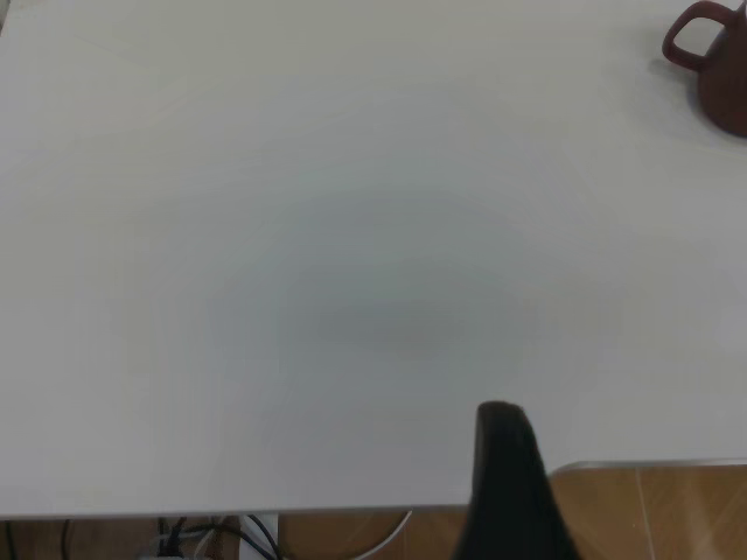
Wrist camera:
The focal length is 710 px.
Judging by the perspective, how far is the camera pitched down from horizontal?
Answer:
About 64°
